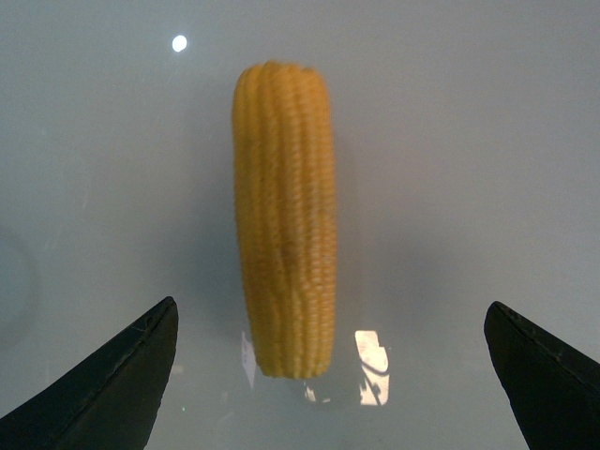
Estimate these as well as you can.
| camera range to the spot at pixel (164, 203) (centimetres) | 22 |
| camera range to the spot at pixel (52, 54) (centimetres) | 23 |
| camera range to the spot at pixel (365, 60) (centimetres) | 22 |
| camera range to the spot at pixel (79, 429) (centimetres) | 6 |
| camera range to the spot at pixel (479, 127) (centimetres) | 22 |
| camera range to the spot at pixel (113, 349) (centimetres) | 8 |
